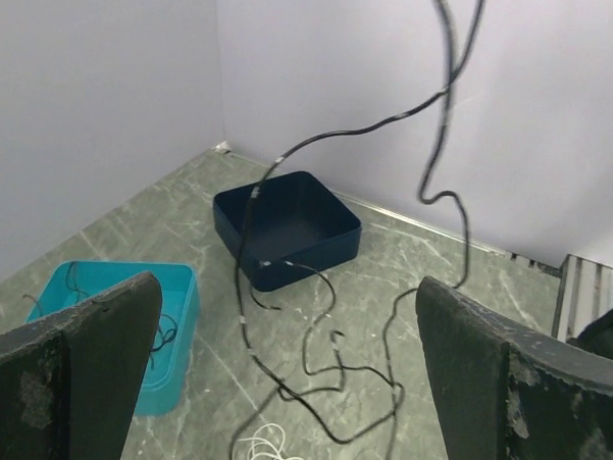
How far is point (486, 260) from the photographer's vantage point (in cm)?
71.5

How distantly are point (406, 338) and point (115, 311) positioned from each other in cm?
52.4

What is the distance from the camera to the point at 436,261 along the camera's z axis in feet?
2.323

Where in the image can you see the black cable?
[448, 87]

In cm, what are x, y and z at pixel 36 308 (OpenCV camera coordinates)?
(-32.9, 9.6, 52.9)

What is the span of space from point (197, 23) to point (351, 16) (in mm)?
285

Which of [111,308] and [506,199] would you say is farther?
[506,199]

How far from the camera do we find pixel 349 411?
505mm

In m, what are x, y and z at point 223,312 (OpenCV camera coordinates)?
(-0.114, 0.114, 0.605)

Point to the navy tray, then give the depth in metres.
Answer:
[303, 260], 0.637 metres

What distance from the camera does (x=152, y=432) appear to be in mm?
473

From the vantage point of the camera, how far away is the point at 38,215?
0.647m

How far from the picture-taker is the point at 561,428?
66mm

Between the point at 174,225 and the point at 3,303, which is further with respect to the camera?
the point at 174,225

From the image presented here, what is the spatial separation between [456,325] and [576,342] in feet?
1.479

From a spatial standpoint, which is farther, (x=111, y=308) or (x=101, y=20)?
(x=101, y=20)

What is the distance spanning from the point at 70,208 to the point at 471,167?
65.2 cm

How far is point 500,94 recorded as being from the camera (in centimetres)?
64.8

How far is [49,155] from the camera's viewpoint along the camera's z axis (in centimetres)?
63.1
